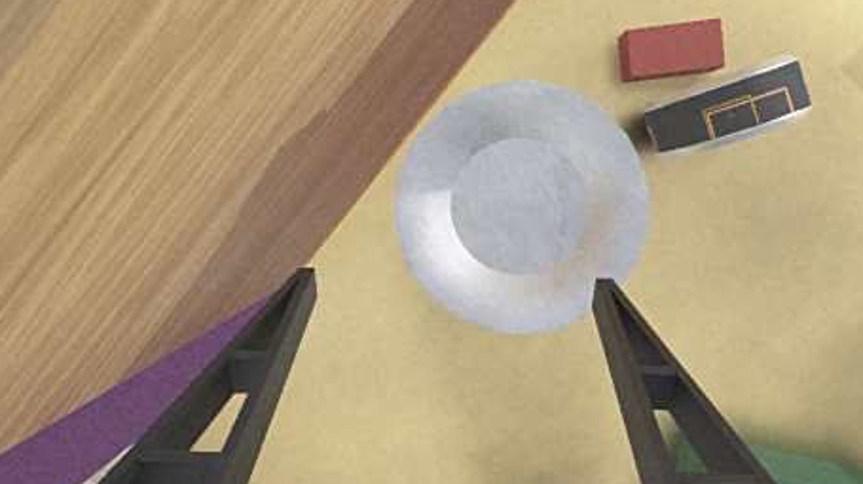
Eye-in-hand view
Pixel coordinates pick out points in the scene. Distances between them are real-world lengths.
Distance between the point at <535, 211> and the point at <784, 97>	15.7 cm
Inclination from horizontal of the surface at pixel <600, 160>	28°
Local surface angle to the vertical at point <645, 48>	90°
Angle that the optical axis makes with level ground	81°
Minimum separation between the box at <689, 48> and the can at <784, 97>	0.5 cm
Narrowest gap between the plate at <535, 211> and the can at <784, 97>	1.1 cm
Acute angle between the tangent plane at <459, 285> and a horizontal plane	28°
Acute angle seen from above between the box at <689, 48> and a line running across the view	7°
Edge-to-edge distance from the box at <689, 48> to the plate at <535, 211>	2.4 cm
